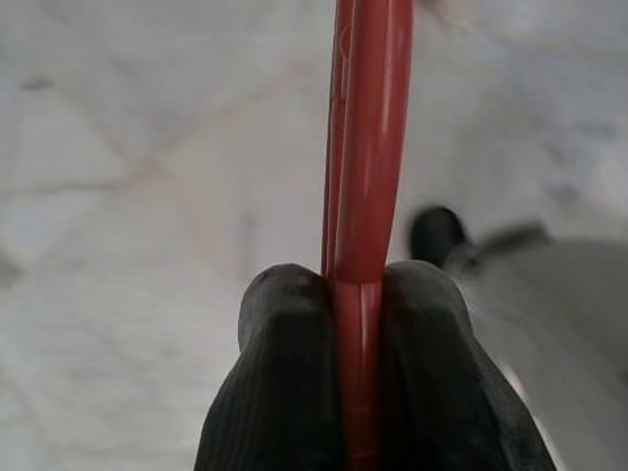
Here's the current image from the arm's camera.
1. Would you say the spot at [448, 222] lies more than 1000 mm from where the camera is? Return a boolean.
false
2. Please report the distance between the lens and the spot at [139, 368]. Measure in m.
0.654 m, roughly.
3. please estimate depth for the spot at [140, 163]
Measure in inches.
That's 25.0 in.
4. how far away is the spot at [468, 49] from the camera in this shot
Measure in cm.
The spot at [468, 49] sits about 60.5 cm away.
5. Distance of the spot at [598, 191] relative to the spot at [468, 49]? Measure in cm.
Straight line: 21.5 cm.
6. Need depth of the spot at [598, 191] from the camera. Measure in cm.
Looks like 60.7 cm.
